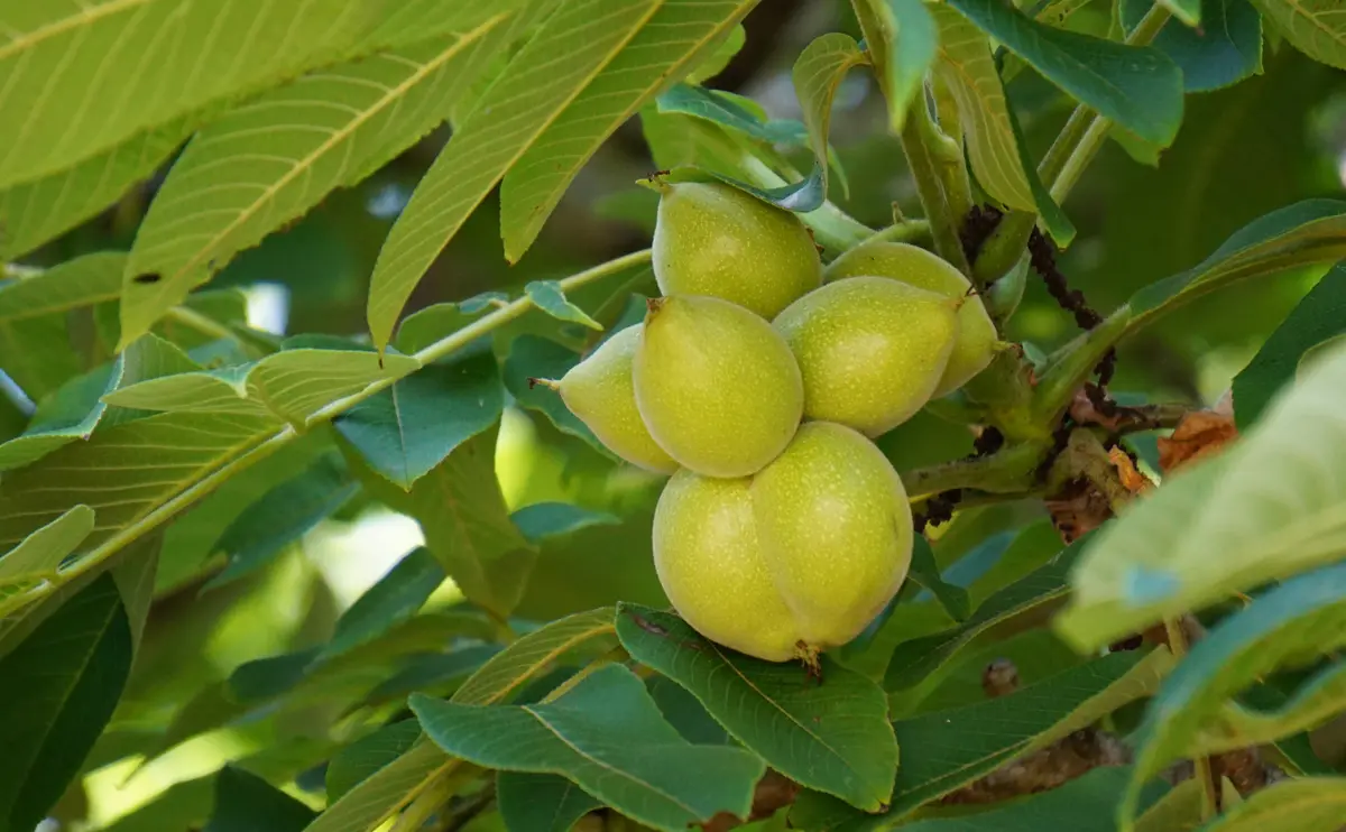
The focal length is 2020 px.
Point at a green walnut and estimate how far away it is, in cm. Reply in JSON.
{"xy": [869, 350], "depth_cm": 48.0}
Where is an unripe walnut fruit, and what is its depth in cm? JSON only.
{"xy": [930, 280], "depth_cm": 51.1}
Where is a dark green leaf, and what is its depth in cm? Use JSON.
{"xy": [778, 706], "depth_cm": 47.9}
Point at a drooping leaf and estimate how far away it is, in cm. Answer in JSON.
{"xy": [288, 162], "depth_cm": 45.0}
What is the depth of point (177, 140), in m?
0.45
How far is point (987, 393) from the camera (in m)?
0.55
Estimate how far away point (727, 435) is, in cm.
46.2
